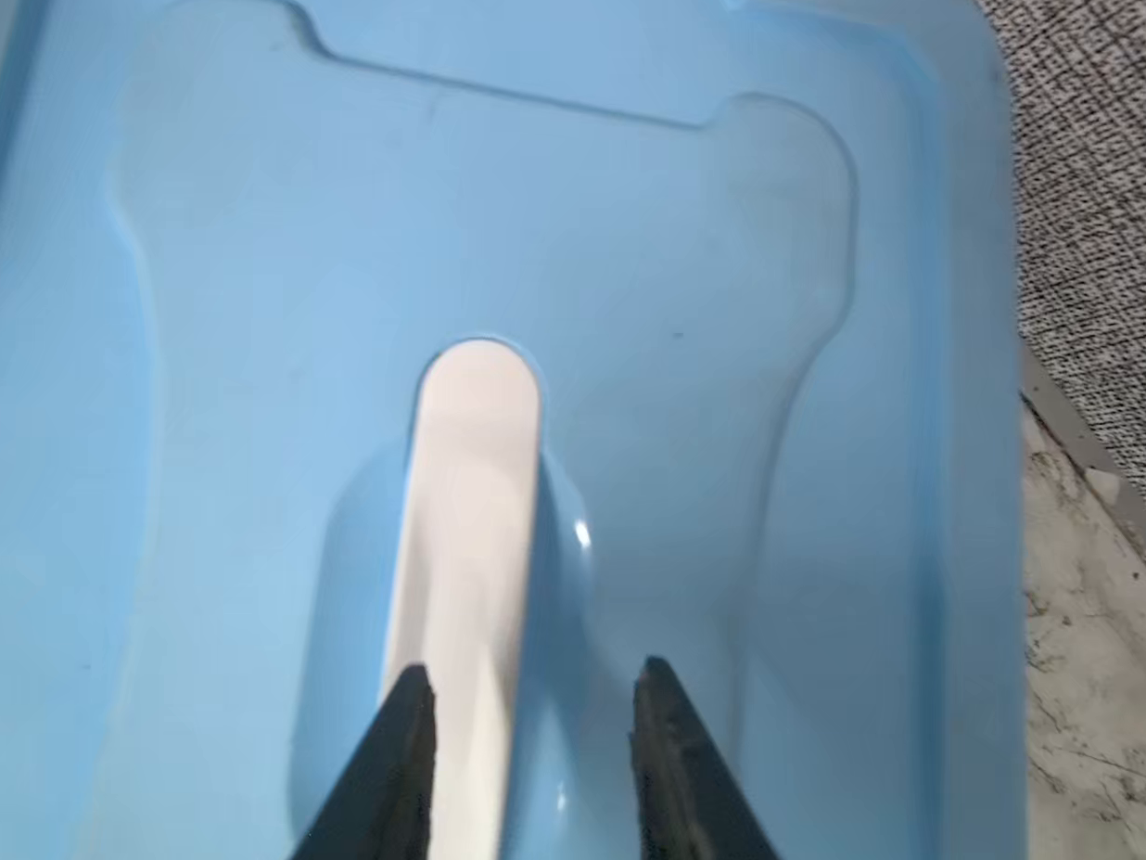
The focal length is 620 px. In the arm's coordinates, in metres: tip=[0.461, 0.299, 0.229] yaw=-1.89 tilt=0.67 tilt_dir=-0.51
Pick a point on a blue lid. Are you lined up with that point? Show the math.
Blue lid: at (324, 101)
Where the gripper would land if lowered straight down: (509, 689)
Offset right in the picture ≈ -0.037 m
Offset up in the picture ≈ 0.104 m
Picture right, in the arm's axes = (cos(yaw), sin(yaw)) = (cos(-1.89), sin(-1.89)) = (-0.314, -0.949)
Picture up, in the arm's axes = (-sin(yaw), cos(yaw)) = (0.949, -0.314)
Move = offset right × picture right + offset up × picture up = -0.037 × (-0.314, -0.949) + 0.104 × (0.949, -0.314) = (0.110, 0.002) m
Goal = tip + move = (0.461, 0.299) + (0.110, 0.002) = (0.571, 0.301) m
Distance to move = √(0.110² + 0.002²) = 0.110 m
Lined up (within 0.02 m)? 0.110 ≥ 0.02, so no
